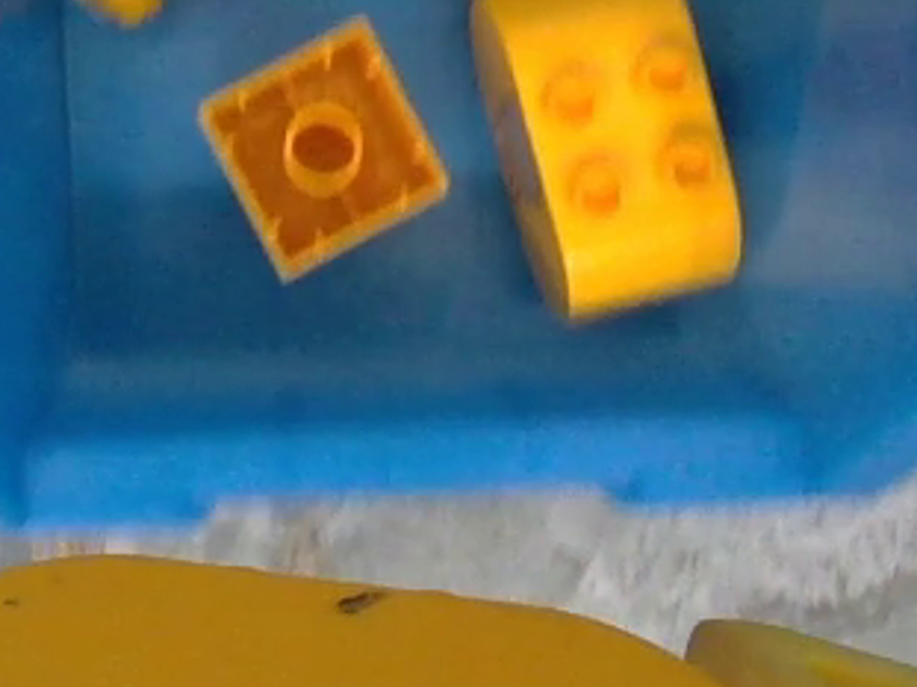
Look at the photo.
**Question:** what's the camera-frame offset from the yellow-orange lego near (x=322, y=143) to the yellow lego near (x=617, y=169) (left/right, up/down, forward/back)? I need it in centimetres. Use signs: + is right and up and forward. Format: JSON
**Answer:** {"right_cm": 5.0, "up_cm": -0.4, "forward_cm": -0.1}

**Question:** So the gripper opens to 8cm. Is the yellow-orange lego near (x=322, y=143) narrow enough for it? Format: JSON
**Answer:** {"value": true}

